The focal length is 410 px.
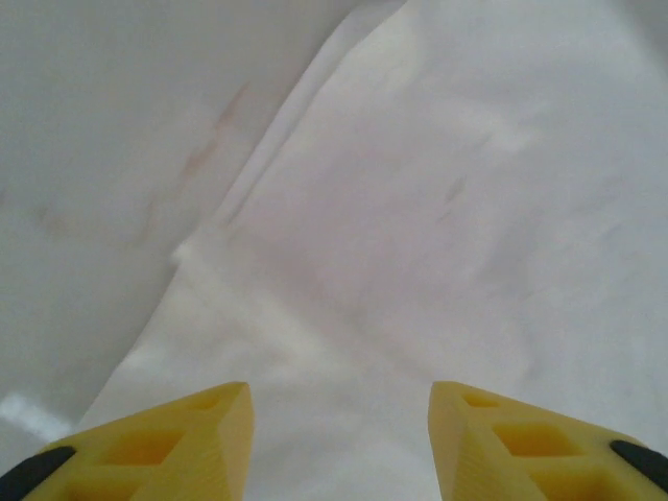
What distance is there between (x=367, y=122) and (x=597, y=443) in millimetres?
159

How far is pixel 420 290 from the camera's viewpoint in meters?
0.20

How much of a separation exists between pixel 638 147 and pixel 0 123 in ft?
1.05

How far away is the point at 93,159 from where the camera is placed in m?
0.16

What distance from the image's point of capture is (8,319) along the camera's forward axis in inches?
5.83

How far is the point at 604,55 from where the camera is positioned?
23.9 centimetres

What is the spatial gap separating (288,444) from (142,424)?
116mm

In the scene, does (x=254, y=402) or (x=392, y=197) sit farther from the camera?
(x=392, y=197)

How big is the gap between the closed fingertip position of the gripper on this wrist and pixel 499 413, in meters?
0.04

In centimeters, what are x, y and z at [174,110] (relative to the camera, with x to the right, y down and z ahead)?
(-6.6, -5.8, 16.8)

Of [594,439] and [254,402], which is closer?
[594,439]

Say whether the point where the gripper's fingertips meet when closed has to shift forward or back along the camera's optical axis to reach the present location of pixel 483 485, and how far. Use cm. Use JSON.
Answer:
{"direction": "back", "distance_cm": 3.1}

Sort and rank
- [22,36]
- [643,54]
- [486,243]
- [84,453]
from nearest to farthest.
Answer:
[84,453], [22,36], [486,243], [643,54]

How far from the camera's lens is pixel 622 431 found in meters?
0.23

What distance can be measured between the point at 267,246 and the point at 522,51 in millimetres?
175

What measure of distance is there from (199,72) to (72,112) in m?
0.05

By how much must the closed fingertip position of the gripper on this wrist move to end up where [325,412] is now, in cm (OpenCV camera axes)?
(-0.6, 3.7, 8.6)

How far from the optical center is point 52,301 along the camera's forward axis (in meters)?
0.15

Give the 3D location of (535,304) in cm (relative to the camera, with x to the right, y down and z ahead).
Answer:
(10.6, 2.9, 21.4)

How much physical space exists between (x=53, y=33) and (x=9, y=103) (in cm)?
3.2

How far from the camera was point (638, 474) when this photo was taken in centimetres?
5.6

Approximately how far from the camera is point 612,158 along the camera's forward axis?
23.6cm

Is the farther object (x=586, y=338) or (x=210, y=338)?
(x=586, y=338)

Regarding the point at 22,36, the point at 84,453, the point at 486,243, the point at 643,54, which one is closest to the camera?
the point at 84,453

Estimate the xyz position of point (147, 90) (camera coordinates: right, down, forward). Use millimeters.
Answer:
(-76, -65, 165)

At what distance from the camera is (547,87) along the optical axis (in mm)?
225

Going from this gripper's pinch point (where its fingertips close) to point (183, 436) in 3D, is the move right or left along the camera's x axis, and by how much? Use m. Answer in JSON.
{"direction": "left", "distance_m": 0.027}
